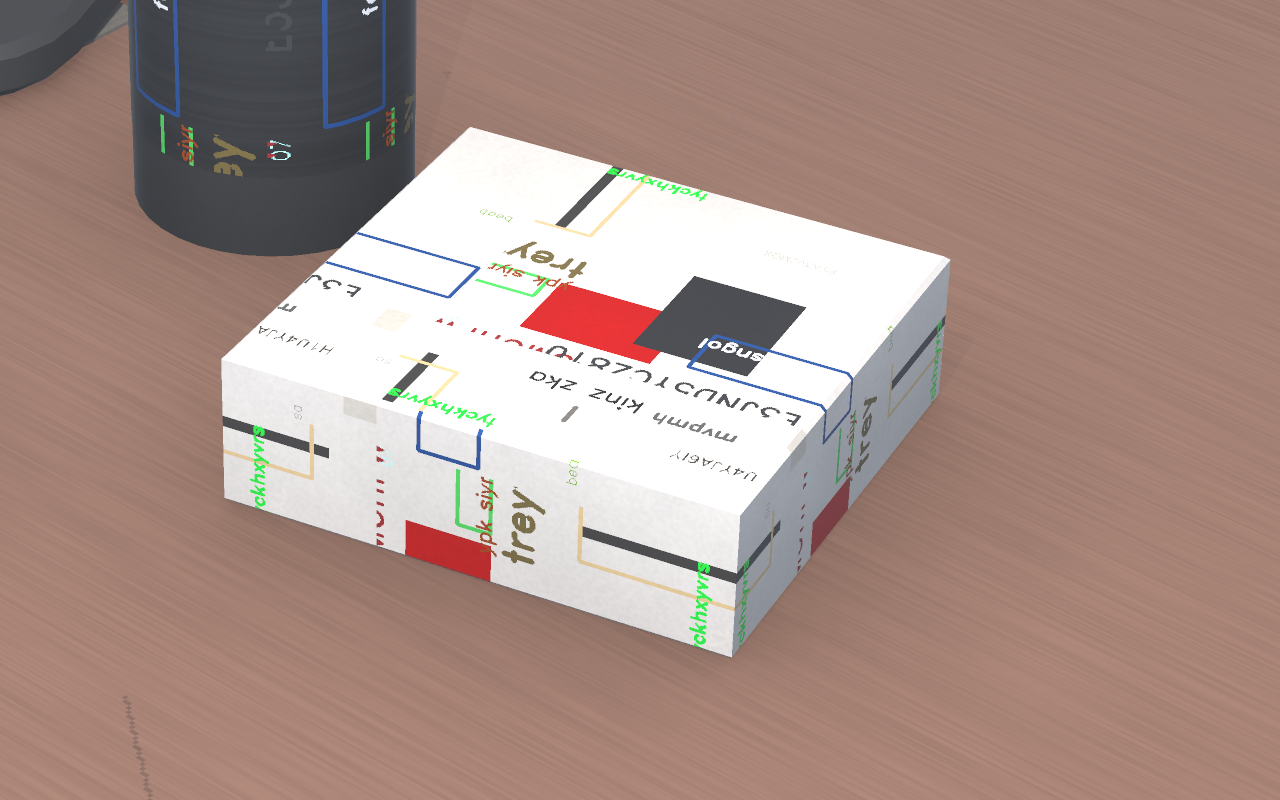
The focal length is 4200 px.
[request] Estimate how far the box seen at column 588, row 386 lies from pixel column 444, row 670 in the physical scene.
A) 4.8 cm
B) 3.3 cm
[reply] A)
[request] i need the depth for the box seen at column 588, row 386
A) 98.4 cm
B) 61.2 cm
[reply] B)
[request] What is the depth value of pixel column 284, row 366?
A) 29.1 cm
B) 272.1 cm
C) 61.4 cm
D) 129.2 cm
[reply] C)
[request] How far do you reckon pixel column 938, row 567 is from pixel column 284, row 366?
A) 19.6 cm
B) 10.1 cm
[reply] B)
[request] Estimate, in the real 3D scene, the distance from pixel column 463, row 293 to pixel column 884, row 745.
A) 10.0 cm
B) 25.0 cm
C) 15.8 cm
[reply] A)
[request] Estimate how far from the lens pixel column 675, row 583 is.
A) 115.5 cm
B) 31.1 cm
C) 222.7 cm
D) 59.9 cm
[reply] D)
[request] Check: pixel column 884, row 745 nearer than 87 cm to camera?
A) No
B) Yes
[reply] B)
